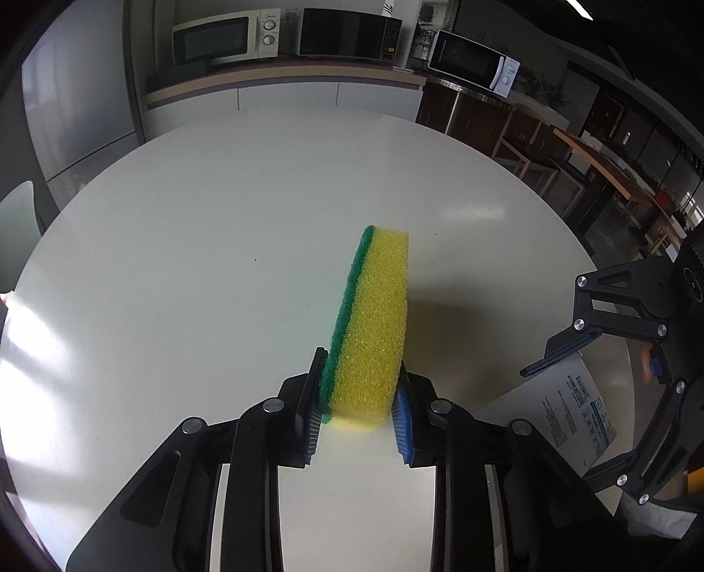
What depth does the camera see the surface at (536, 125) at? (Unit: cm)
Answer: 157.7 centimeters.
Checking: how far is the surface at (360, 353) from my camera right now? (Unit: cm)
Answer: 9.6 centimeters.
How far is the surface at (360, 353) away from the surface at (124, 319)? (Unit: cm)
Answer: 17.7 centimeters.
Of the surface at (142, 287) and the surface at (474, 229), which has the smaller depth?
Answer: The surface at (142, 287).
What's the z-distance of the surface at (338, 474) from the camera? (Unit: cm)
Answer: 11.5 centimeters.
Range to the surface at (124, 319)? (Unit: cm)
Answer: 14.3 centimeters.
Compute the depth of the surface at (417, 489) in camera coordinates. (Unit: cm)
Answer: 11.3 centimeters.
